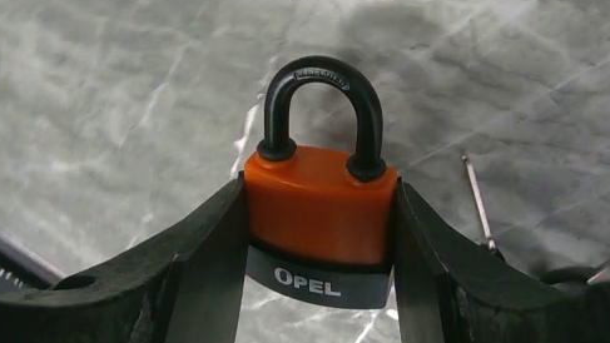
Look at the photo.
The orange padlock is roughly forty-two millimetres across.
Measured from the camera, the orange padlock is one hundred thirty-two millimetres away.
